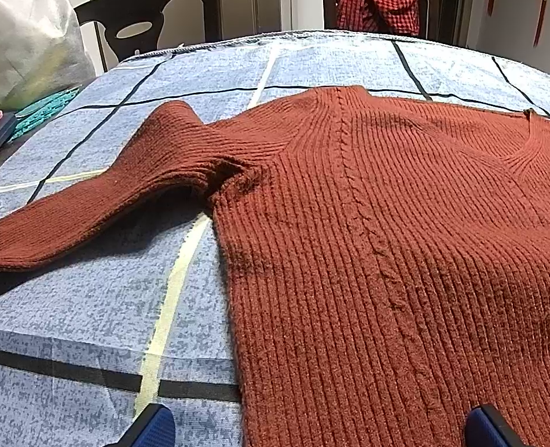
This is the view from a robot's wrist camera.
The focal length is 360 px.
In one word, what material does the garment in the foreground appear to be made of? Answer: Knit
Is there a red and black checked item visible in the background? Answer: Yes, at the top.
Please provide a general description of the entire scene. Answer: A rust-coloured ribbed sweater lies spread out on a surface covered with blue fabric patterned with dark and pale yellow lines, with one sleeve extending to the left. A translucent plastic bag and a teal item are at the upper left, while a dark chair and a red and black checked item are visible in the background. The tips of two dark blue gripper fingers appear at the bottom edge.
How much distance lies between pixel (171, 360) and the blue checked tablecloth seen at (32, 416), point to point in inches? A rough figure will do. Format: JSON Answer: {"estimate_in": 3}
